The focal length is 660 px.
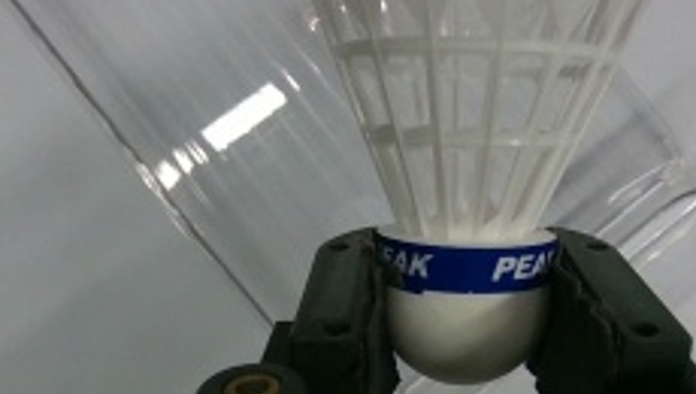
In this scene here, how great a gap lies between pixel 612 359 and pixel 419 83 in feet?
0.13

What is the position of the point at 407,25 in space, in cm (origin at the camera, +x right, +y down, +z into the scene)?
(0.7, -2.0, 8.0)

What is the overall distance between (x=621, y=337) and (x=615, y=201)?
177 millimetres

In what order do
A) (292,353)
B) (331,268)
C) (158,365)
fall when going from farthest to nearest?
(158,365) → (331,268) → (292,353)

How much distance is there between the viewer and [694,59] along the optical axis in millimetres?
247

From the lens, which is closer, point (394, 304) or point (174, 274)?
point (394, 304)

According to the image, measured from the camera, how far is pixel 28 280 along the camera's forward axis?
0.23 metres

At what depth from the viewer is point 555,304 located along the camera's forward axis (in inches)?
3.70

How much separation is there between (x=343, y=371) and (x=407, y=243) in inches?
0.97

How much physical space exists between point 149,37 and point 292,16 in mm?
51

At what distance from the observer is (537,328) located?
0.10m

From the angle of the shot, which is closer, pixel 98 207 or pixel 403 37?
pixel 403 37

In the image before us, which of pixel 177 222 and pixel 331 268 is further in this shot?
pixel 177 222

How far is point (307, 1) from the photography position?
0.25 metres

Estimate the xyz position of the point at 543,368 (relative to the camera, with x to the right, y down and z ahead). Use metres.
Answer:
(0.030, 0.026, 0.097)

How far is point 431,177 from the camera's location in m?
0.09

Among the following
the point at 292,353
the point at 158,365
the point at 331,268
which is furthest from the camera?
the point at 158,365

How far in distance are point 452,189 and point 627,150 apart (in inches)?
6.94

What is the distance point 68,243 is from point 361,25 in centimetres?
18.5

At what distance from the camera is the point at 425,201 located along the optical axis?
0.09 metres

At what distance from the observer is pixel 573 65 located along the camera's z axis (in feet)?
0.27

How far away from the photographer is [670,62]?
0.25m

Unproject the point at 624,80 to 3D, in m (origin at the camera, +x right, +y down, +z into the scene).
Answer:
(0.104, -0.044, 0.245)
